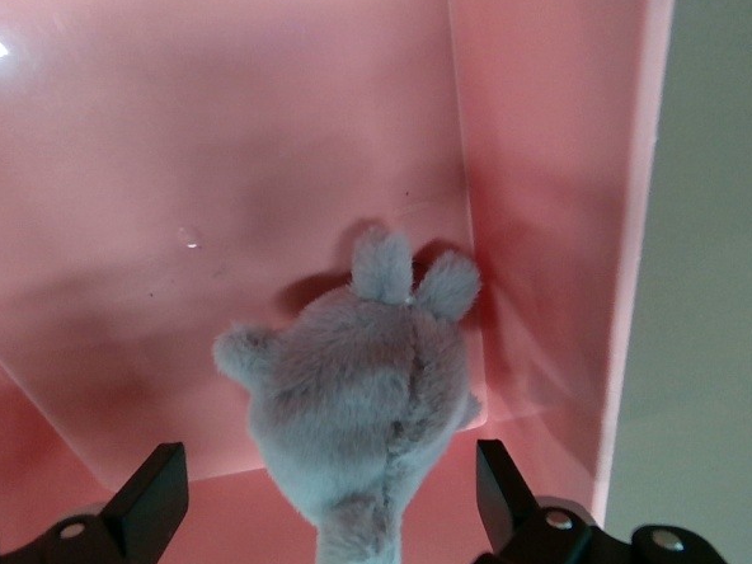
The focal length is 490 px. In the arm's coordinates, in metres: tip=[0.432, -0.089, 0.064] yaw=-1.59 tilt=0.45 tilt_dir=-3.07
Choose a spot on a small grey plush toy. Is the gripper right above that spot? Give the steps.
Small grey plush toy: at (362, 398)
Going straight down, the gripper lands at: (331, 449)
Offset right in the picture: about 0.011 m
Offset up in the picture: about 0.014 m
Picture right, in the arm's axes = (cos(yaw), sin(yaw)) = (cos(-1.59), sin(-1.59)) = (-0.019, -1.000)
Picture up, in the arm's axes = (-sin(yaw), cos(yaw)) = (1.000, -0.019)
Move = offset right * picture right + offset up * picture up = 0.011 * (-0.019, -1.000) + 0.014 * (1.000, -0.019) = (0.014, -0.011) m
Goal = tip + move = (0.432, -0.089) + (0.014, -0.011) = (0.446, -0.100) m
Length of the move = sqrt(0.014^2 + (-0.011)^2) = 0.018 m
Lined up (within 0.02 m)? 0.018 < 0.02, so yes
